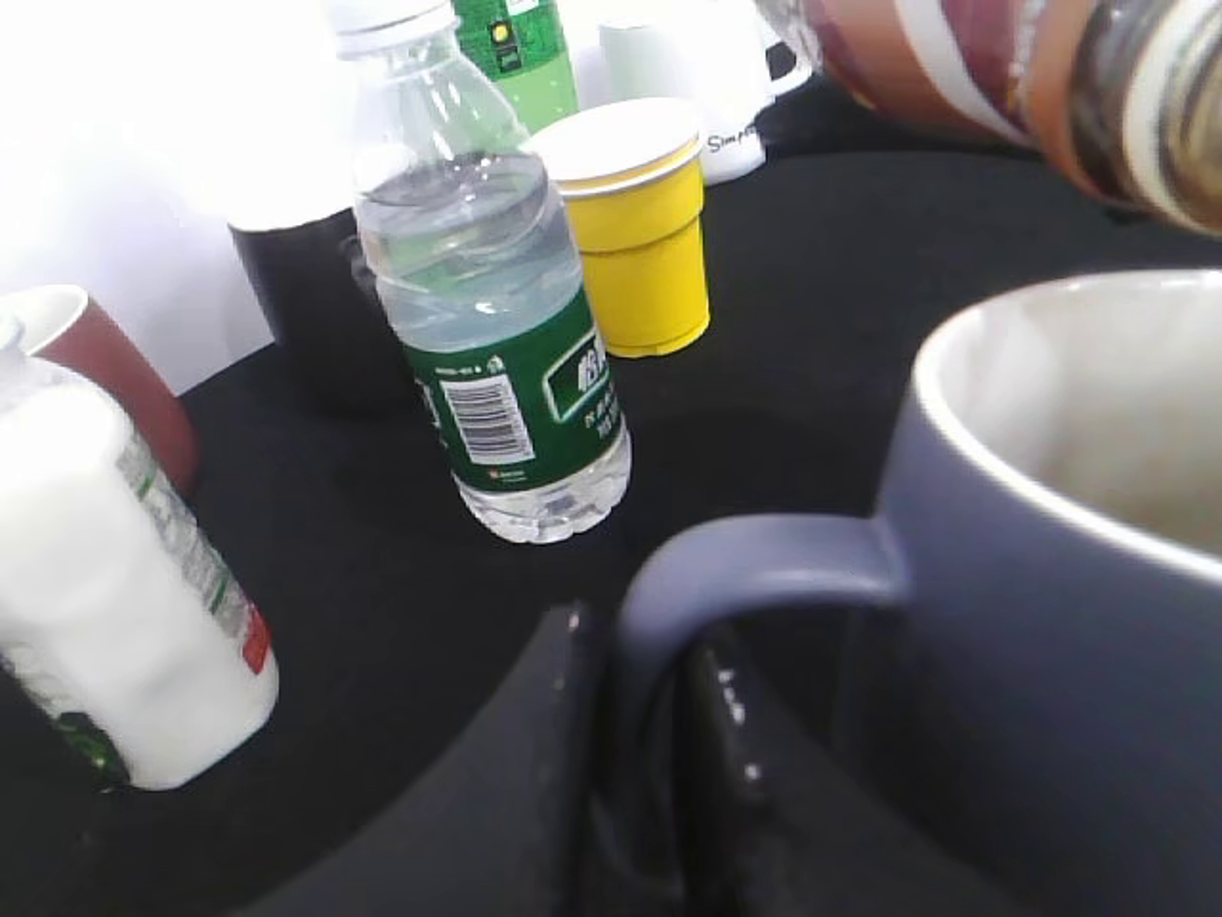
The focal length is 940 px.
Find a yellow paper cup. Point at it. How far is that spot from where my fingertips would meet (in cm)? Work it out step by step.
Where the fingertips would meet: pixel (632, 704), depth ≈ 12.0 cm
Yellow paper cup: pixel (631, 228), depth ≈ 34.5 cm
Forward = object depth - fingertip depth = 34.5 - 12.0 = 22.5 cm
Right of the fingertips ≈ 0.5 cm
Down from the fingertips ≈ -10.8 cm
Straight-line distance = √(forward² + right² + down²) = √(22.5² + 0.5² + (-10.8)²) = 25.0 cm
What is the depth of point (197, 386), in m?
0.45
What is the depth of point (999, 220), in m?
0.40
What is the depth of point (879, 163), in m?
0.48
